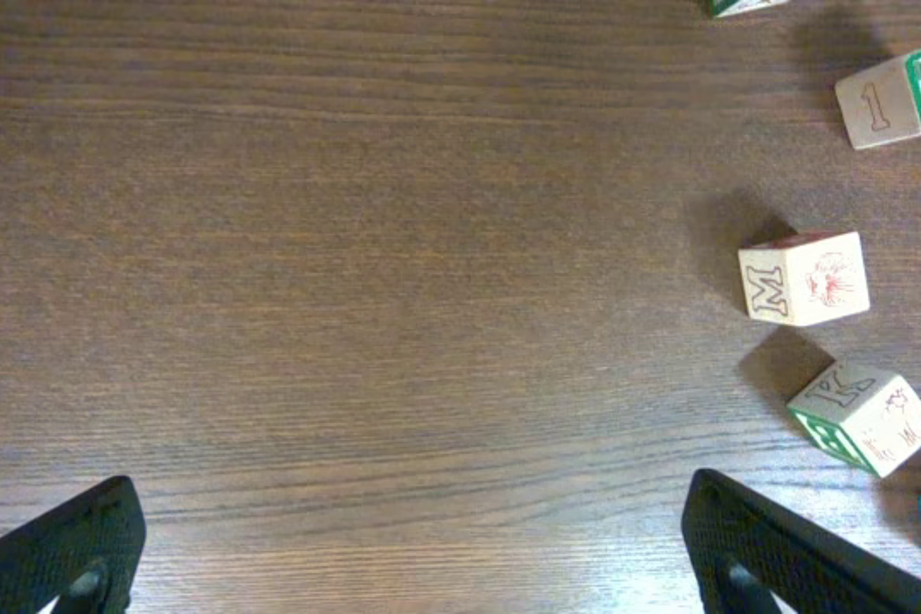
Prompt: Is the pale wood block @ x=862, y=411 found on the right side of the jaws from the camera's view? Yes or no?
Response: yes

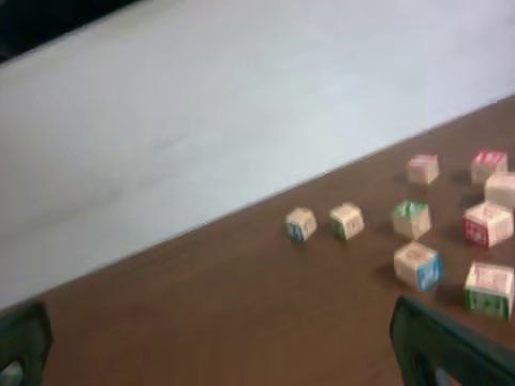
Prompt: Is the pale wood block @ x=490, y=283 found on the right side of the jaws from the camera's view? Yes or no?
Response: yes

